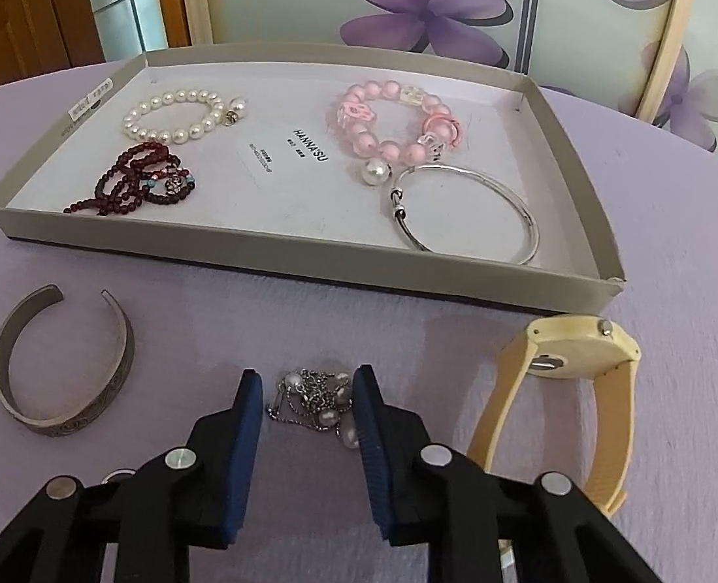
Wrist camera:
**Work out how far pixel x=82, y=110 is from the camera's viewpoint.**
About 7.7 inches

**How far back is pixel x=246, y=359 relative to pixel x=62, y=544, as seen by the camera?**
About 3.5 inches

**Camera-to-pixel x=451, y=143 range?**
About 8.3 inches

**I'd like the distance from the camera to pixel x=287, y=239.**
About 5.2 inches

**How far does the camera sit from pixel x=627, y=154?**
About 9.7 inches

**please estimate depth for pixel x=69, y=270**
About 5.8 inches

